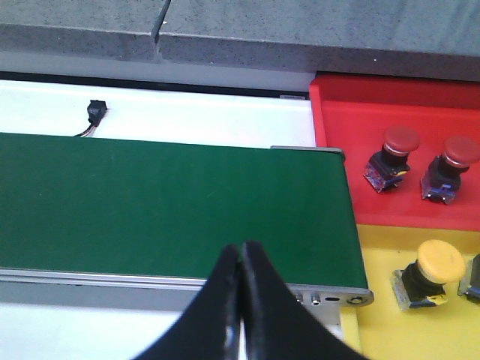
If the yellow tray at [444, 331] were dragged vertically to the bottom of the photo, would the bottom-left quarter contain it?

No

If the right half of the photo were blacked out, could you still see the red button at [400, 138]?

No

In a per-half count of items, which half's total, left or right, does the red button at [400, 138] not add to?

Left

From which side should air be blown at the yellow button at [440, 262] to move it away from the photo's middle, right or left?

Left

